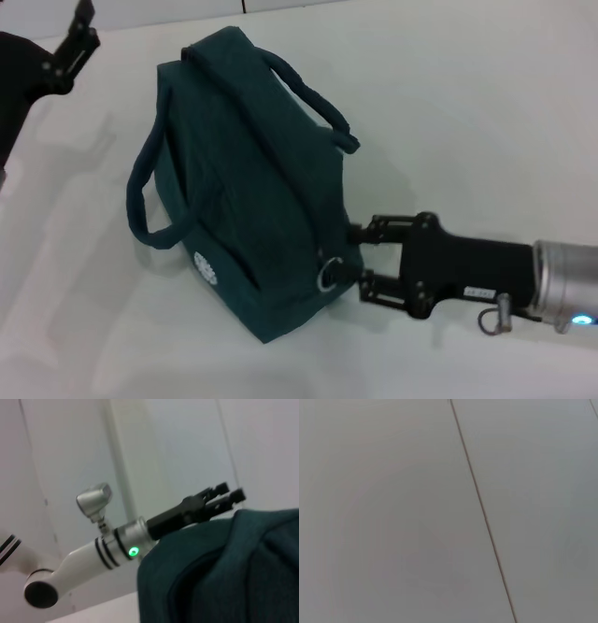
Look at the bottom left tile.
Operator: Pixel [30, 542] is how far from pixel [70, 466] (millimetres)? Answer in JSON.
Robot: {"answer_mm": 358}
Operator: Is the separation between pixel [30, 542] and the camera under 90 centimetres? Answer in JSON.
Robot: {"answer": false}
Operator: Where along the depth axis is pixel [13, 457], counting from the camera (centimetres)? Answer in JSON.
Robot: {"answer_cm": 120.5}
